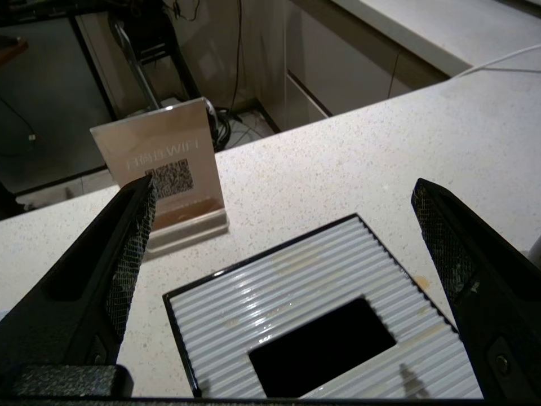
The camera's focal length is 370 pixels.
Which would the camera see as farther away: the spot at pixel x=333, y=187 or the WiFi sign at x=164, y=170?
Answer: the spot at pixel x=333, y=187
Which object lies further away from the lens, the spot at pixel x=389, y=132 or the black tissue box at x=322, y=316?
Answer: the spot at pixel x=389, y=132
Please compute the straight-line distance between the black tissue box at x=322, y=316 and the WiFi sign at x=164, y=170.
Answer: 23.5 cm
